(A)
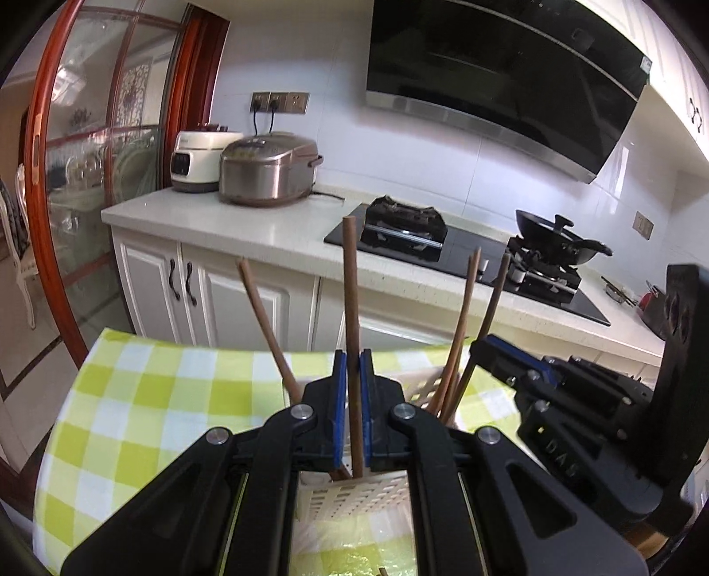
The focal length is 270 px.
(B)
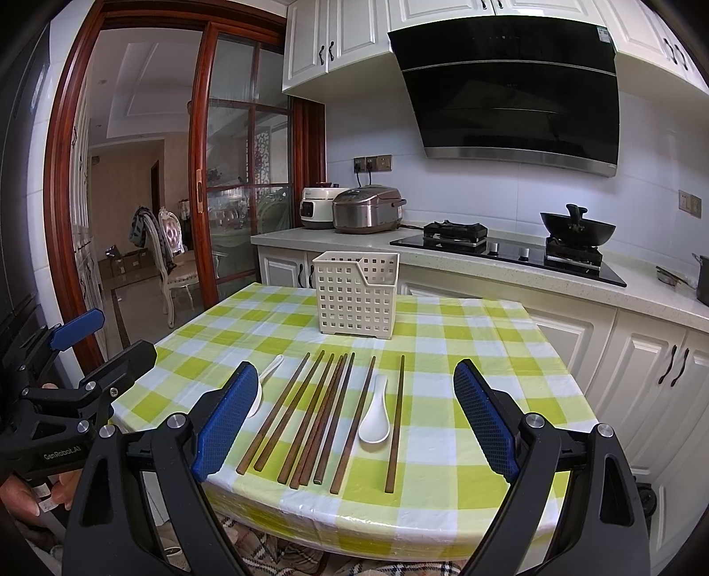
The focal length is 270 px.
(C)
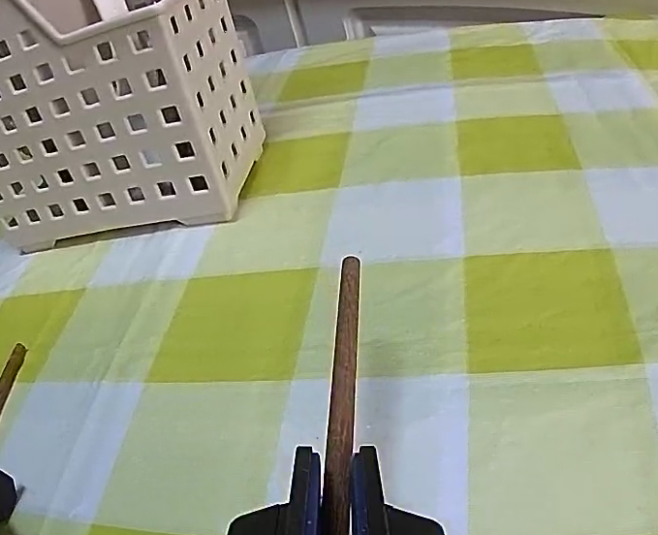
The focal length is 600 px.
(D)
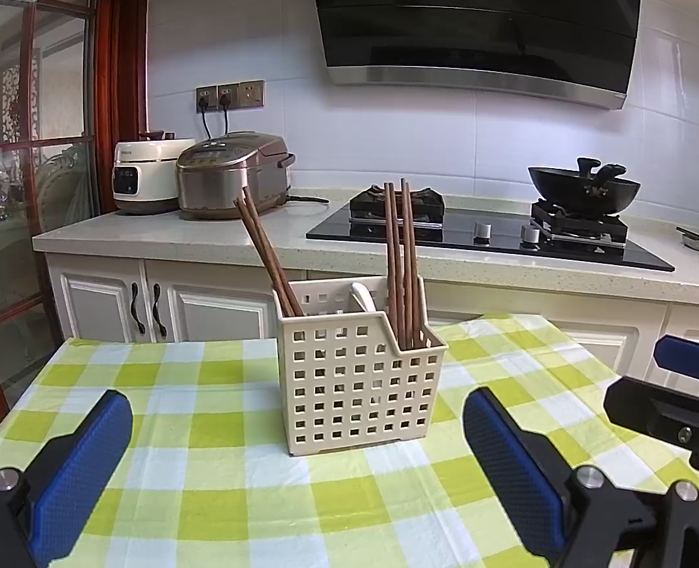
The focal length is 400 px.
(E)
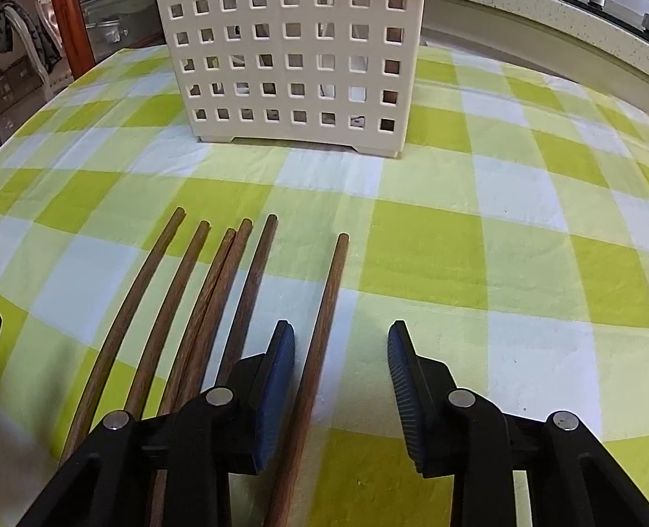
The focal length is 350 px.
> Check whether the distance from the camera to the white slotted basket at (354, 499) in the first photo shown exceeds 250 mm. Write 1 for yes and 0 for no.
0
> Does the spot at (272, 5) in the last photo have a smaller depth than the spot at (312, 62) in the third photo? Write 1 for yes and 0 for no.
1
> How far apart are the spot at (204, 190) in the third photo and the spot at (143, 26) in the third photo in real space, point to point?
82 mm
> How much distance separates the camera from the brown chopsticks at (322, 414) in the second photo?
322 mm
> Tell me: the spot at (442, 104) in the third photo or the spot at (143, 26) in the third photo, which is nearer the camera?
the spot at (143, 26) in the third photo
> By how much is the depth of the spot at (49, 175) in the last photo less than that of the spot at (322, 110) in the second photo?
1274 mm
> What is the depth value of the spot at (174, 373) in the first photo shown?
310 mm
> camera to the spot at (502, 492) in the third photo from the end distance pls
145 mm
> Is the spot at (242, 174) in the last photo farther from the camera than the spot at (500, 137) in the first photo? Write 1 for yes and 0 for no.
0
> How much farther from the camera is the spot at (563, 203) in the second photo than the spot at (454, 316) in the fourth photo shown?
190 mm
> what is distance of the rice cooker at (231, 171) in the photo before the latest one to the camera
910 mm
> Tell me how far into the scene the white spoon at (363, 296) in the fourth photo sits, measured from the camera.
379 mm
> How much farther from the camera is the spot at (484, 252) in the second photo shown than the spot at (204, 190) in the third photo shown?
527 mm
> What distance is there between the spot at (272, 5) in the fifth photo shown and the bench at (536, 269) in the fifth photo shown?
184 mm
